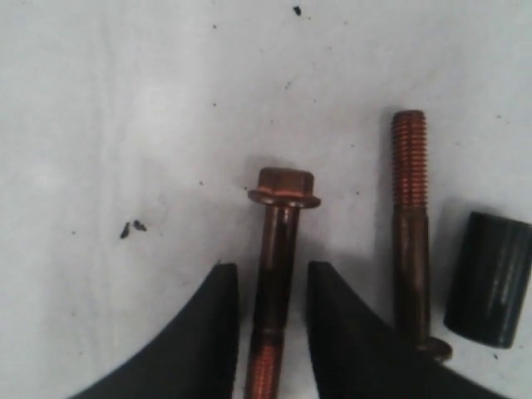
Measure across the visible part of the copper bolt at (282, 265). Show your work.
True size: about 5.6 cm
Endpoints: (281, 363), (284, 168)
Apparent size = sqrt((284 - 281)^2 + (363 - 168)^2) = 195 px
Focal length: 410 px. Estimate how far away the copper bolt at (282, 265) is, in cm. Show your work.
Depth = focal length * true size / apparent size = 410 * 5.6 / 195 = 11.8 cm
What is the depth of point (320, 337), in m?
0.098
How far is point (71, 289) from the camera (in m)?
0.126
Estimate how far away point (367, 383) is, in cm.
6.3
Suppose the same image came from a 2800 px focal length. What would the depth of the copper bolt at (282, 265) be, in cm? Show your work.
Depth = focal length * true size / apparent size = 2800 * 5.6 / 195 = 80.4 cm
